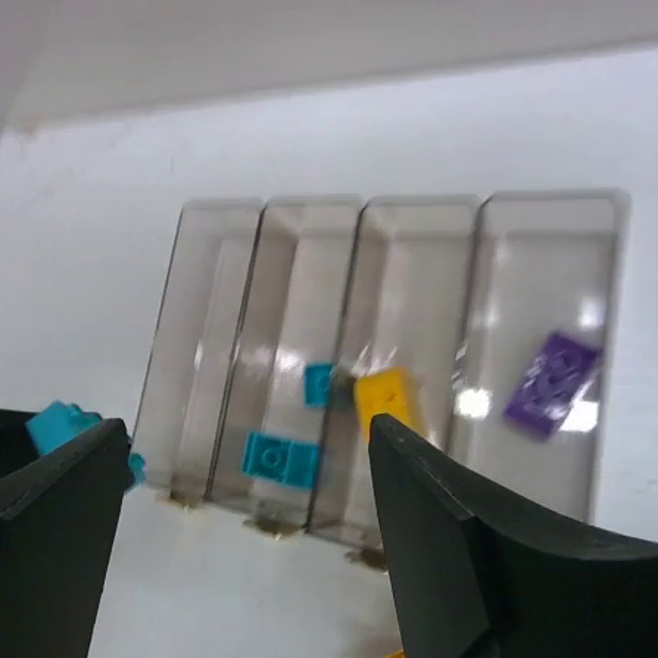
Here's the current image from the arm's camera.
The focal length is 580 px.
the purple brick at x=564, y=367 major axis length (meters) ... 0.060
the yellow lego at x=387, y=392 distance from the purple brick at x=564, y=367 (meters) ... 0.108
